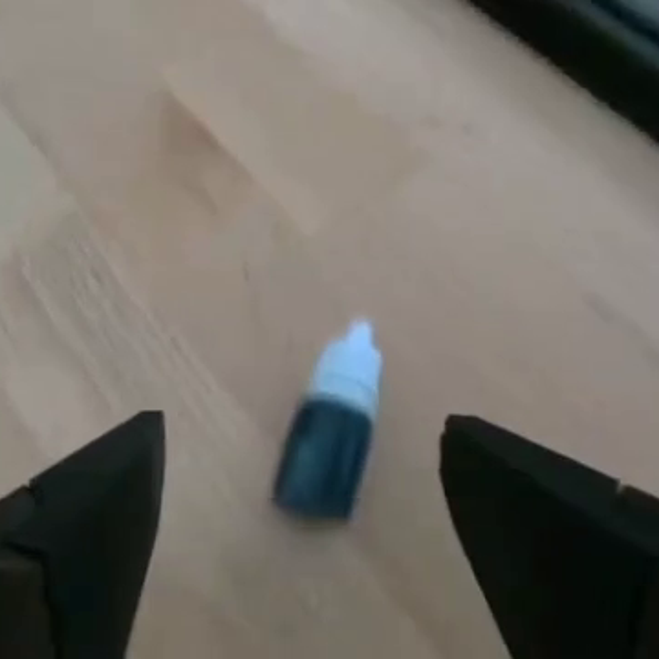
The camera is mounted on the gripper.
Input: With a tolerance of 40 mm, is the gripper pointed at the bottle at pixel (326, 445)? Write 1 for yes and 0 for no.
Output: 1
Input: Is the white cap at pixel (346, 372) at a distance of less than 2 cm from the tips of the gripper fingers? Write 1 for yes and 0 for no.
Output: 0
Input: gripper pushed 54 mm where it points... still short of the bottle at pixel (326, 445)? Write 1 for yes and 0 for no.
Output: 0
